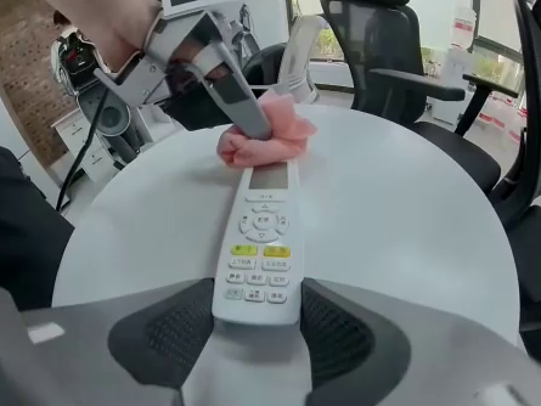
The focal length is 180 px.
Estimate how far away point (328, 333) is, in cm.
7.4
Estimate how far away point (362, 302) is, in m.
0.07
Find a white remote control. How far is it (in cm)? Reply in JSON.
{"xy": [259, 272], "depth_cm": 10.6}
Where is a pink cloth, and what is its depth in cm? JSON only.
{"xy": [241, 152], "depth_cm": 17.7}
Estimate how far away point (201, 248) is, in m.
0.14
